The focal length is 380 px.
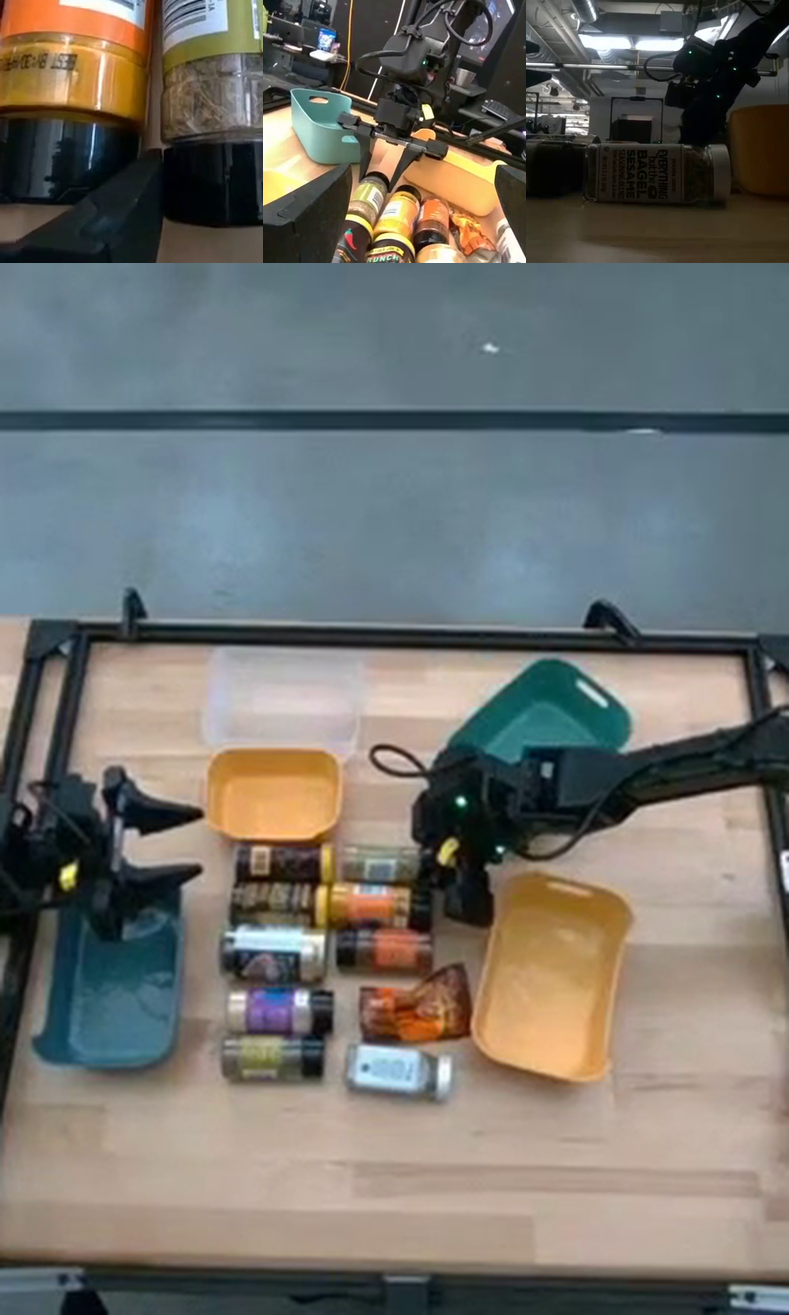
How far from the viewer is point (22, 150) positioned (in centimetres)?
10.0

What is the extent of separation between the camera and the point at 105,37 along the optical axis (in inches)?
4.04

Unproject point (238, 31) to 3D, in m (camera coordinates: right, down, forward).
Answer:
(0.027, -0.025, 0.091)

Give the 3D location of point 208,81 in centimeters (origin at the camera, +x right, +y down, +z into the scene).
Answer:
(1.9, -1.3, 9.2)

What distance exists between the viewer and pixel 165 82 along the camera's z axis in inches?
4.17

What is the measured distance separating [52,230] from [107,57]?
0.168ft

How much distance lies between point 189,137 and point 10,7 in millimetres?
63

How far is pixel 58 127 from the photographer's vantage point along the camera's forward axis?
3.91 inches

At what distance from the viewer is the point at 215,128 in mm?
90

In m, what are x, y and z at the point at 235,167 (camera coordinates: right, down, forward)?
(0.025, 0.009, 0.087)

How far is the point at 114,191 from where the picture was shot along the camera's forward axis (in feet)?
0.259

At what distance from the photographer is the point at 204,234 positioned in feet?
0.421

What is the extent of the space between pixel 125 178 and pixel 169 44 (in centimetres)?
4.2

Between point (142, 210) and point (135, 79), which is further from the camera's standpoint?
point (135, 79)

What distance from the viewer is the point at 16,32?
0.107 meters

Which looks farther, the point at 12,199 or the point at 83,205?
the point at 12,199

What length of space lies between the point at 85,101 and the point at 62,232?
41mm

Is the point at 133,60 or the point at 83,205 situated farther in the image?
the point at 133,60

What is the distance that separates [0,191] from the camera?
102 millimetres
